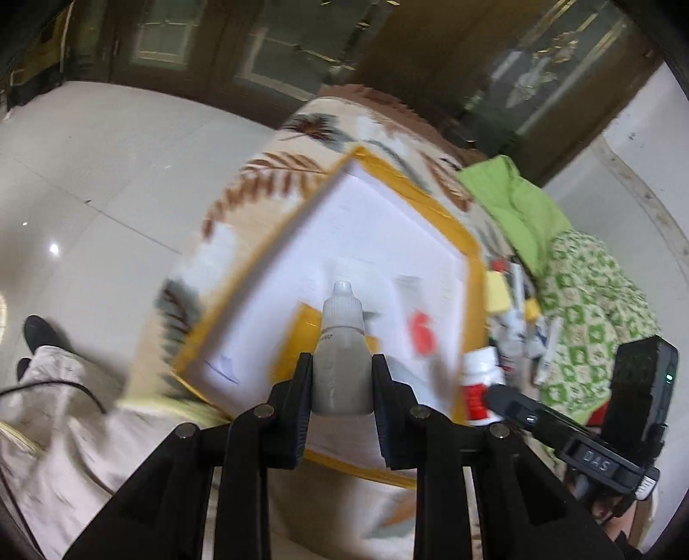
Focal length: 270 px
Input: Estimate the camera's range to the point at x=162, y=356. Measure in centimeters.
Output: About 15.8 cm from the camera.
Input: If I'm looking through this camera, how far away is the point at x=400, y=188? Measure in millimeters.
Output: Somewhere near 322 mm.
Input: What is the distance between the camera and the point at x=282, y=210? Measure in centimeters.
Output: Roughly 25.4 cm.
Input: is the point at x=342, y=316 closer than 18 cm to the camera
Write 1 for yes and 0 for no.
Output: 1
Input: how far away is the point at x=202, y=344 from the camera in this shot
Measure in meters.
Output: 0.145 m from the camera.
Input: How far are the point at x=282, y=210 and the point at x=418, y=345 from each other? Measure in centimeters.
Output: Roughly 19.1 cm in a straight line.
